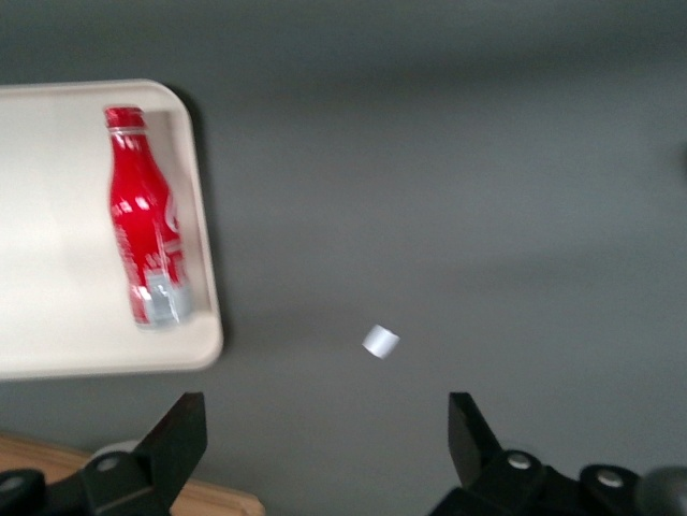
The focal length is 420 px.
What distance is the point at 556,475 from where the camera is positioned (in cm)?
9.9

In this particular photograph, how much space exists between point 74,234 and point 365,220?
10.84 inches

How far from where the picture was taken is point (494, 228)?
1.292 feet

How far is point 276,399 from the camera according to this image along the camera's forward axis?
17.20 inches

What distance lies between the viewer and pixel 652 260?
405mm

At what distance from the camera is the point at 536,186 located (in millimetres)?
384

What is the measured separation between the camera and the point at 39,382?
428mm

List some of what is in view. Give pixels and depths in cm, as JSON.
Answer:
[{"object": "scrap", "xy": [381, 342], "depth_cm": 42.2}, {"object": "tray", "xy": [64, 324], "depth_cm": 41.0}, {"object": "bottle", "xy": [145, 228], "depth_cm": 32.7}]

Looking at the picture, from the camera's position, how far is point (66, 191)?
0.377m

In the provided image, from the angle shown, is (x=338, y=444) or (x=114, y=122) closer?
(x=114, y=122)

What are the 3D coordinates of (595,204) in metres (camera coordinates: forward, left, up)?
(0.390, -0.234, 0.051)

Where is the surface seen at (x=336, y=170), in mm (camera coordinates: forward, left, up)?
(377, 11, 80)

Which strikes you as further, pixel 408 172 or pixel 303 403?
pixel 303 403

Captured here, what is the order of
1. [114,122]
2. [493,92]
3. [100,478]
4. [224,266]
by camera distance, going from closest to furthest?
[100,478]
[114,122]
[493,92]
[224,266]

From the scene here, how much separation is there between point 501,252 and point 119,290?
0.374 m

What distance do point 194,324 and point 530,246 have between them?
339 millimetres

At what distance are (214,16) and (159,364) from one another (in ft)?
1.089

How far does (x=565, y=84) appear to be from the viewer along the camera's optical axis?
0.362m
